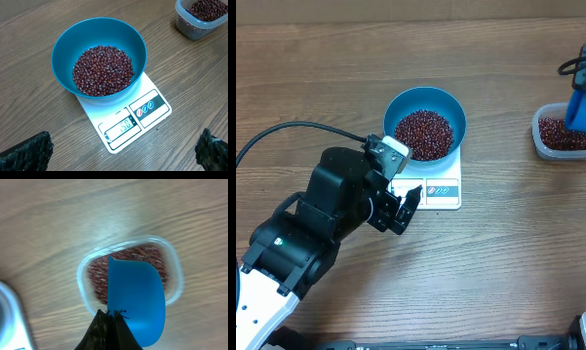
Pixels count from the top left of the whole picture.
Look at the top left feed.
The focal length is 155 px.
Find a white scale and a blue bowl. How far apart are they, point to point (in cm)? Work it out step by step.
White scale: pixel (131, 118), depth ≈ 30.9 cm
Blue bowl: pixel (99, 60), depth ≈ 31.3 cm
Difference across the image ≈ 13.4 cm
Depth difference = 31.3 - 30.9 = 0.4 cm
Total distance = √(difference across the image² + depth difference²) = √(13.4² + 0.4²) = 13.4 cm
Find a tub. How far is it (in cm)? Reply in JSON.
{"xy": [204, 17], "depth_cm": 41.4}
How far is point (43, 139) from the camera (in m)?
0.087
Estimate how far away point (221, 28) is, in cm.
43.1
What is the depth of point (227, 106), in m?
0.340
